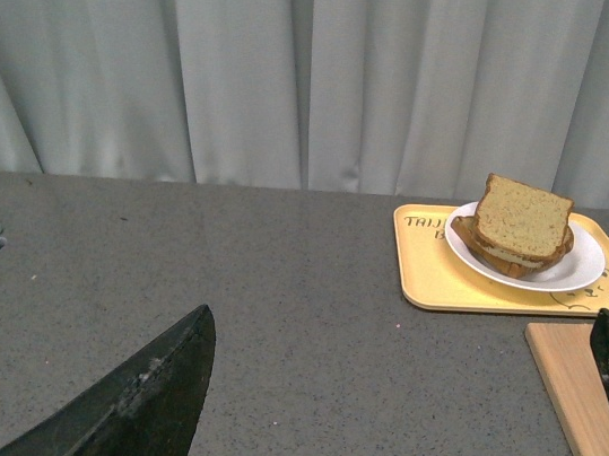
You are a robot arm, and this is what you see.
Operator: Up-down offset from the TCP line to the board at pixel (562, 380), per the wrist camera? Give it in cm. Format: JSON Use signs: + is down.
Robot: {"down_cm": 25.8}
Operator: right shift needed to reach the board at pixel (562, 380)? Format: JSON
Robot: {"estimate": true}
Operator: Is the board at pixel (562, 380) beyond where the jaws end up after a 10 centimeters advance along their pointing direction? Format: JSON
Robot: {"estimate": true}
